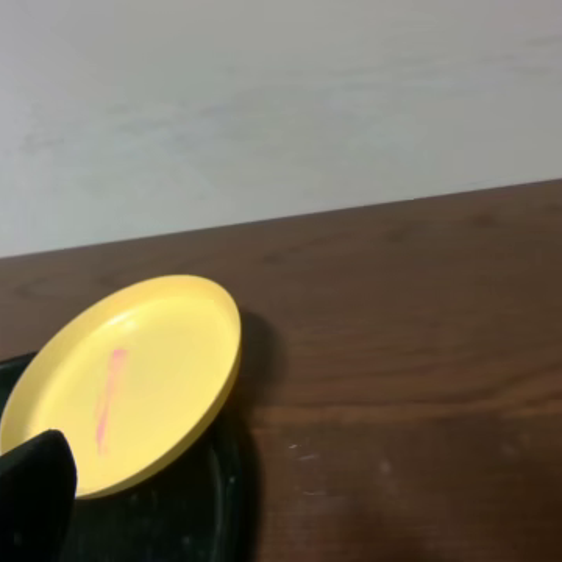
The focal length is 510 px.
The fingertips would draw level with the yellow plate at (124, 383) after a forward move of 23.1cm.
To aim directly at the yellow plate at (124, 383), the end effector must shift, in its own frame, down.
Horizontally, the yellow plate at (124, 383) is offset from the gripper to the left.
